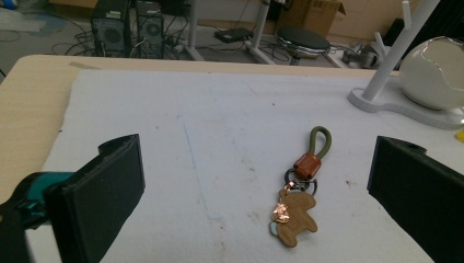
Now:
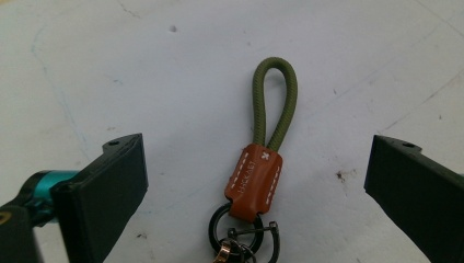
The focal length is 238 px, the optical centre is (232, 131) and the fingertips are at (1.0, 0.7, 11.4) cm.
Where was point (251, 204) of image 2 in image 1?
[306, 170]
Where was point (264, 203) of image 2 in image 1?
[312, 172]
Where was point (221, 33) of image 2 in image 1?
[296, 112]
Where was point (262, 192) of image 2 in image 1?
[311, 168]
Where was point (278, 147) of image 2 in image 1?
[319, 159]
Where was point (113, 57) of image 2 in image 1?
[244, 105]
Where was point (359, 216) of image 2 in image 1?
[356, 200]
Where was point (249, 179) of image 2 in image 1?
[306, 162]
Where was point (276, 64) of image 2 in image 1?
[322, 129]
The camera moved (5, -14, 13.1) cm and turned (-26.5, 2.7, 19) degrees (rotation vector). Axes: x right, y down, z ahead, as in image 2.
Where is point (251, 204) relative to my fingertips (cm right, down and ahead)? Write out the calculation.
Match in image 1: (306, 170)
Lens distortion: small
Without the rotation = (306, 170) rotated by (26.5, -2.7, -19) degrees = (288, 33)
Parallax in y = 33 − 204 = -171 px
Pixels from centre = 33 − 131 = -98 px
Depth = (focal length × move down − pixels from centre × move ahead) / parallax = (238 × (-14) − (-98) × 13.1) / (-171) = (-3332 − (-1283.8)) / (-171) = -2048.2 / (-171) = 12.0 cm
Right of the camera = (x − centre x) × depth / focal length = (251 − 232) × 12.0 / 238 = 1.0 cm
Down from the camera = (y − centre y) × depth / focal length = (204 − 131) × 12.0 / 238 = 3.7 cm
From the fingertips = (right, down, depth) − fingertips = (1.0, 3.7, 12.0) − (1.0, 0.7, 11.4) = (0.0, 3.0, 0.6) cm
Between the fingers? no
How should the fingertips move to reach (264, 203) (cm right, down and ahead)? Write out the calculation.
Match in image 1: (312, 172)
Lens distortion: small
Without the rotation = (312, 172) rotated by (26.5, -2.7, -19) degrees = (294, 33)
Parallax in y = 33 − 203 = -170 px
Pixels from centre = 33 − 131 = -98 px
Depth = (focal length × move down − pixels from centre × move ahead) / parallax = (238 × (-14) − (-98) × 13.1) / (-170) = (-3332 − (-1283.8)) / (-170) = -2048.2 / (-170) = 12.0 cm
Right of the camera = (x − centre x) × depth / focal length = (264 − 232) × 12.0 / 238 = 1.6 cm
Down from the camera = (y − centre y) × depth / focal length = (203 − 131) × 12.0 / 238 = 3.6 cm
From the fingertips = (right, down, depth) − fingertips = (1.6, 3.6, 12.0) − (1.0, 0.7, 11.4) = (0.6, 2.9, 0.6) cm
Between the fingers? no
